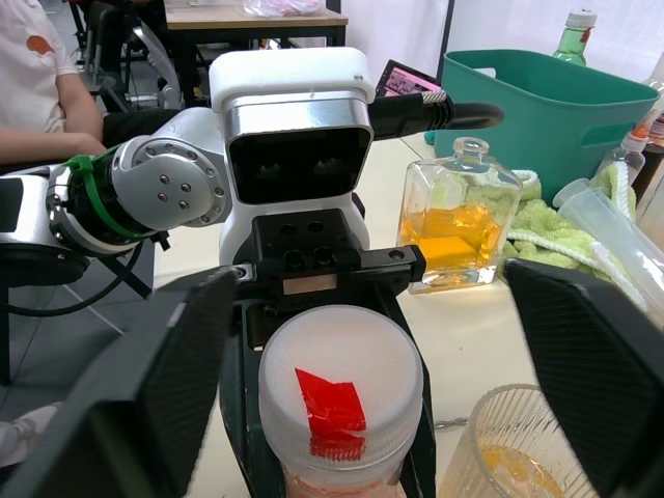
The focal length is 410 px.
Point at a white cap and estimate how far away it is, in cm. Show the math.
Position in the image: (339, 344)
Opposite edges: (259, 396), (421, 396)
Size in pixels = 421 - 259 = 162 px
Real size ~ 3.7 cm
Depth = focal length * real size / size in pixels = 410 * 3.7 / 162 = 9.4 cm
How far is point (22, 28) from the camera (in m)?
0.877
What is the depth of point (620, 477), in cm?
6.6
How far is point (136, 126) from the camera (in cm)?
97.9
